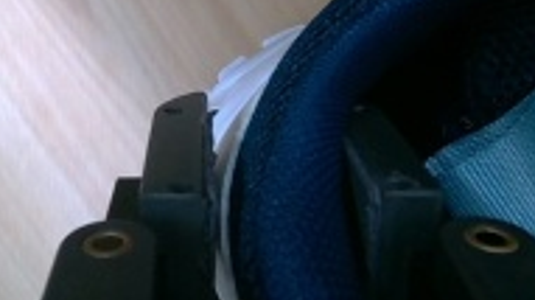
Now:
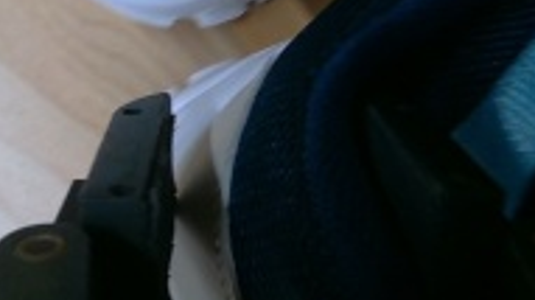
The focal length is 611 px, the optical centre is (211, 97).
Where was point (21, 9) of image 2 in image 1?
out of view
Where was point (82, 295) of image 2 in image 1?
on the gripper
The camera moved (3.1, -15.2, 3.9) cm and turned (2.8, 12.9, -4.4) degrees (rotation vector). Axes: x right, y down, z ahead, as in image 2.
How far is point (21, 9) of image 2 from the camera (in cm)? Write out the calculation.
Match in image 1: out of view, so can't triangulate
Depth ~ 17.3 cm
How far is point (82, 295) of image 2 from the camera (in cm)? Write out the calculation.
Match in image 1: it moves with the camera, so can't triangulate
Depth ~ 6.0 cm
